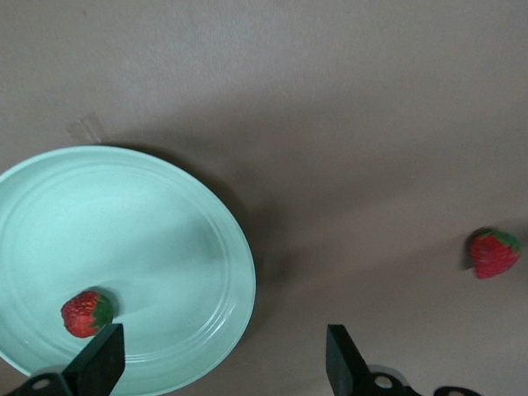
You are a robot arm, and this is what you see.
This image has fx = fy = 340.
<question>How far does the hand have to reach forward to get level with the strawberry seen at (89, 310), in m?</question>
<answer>Looks like 0.071 metres.</answer>
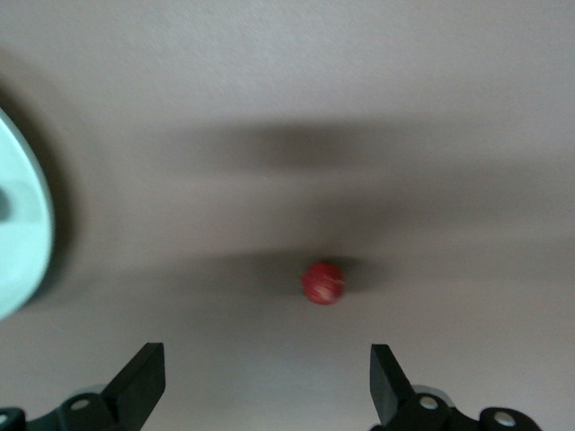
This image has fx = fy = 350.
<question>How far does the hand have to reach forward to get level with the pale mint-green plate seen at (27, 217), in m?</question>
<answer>Looks like 0.074 metres.</answer>
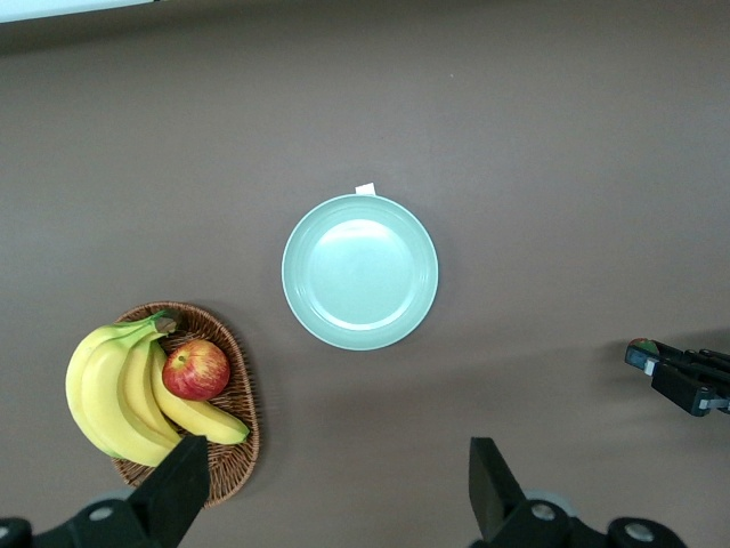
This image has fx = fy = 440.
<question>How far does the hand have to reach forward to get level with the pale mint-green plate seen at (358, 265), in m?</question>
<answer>Looks like 0.417 metres.</answer>
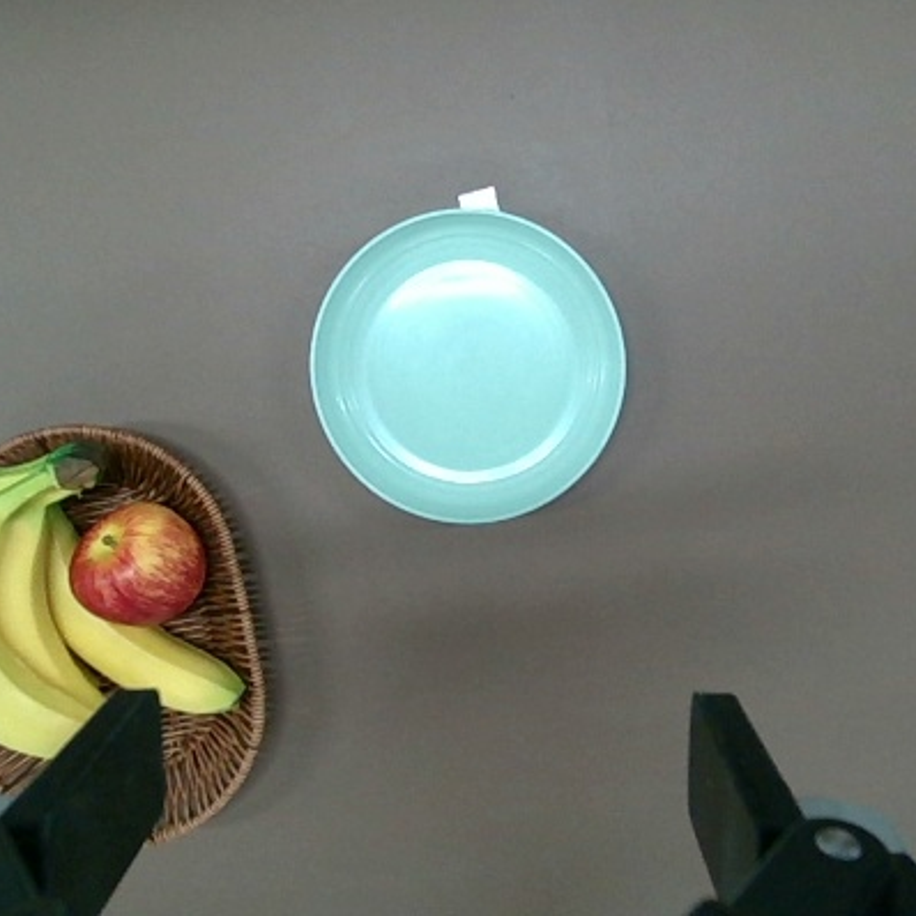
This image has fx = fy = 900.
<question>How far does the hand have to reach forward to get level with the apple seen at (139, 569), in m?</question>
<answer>Looks like 0.360 metres.</answer>
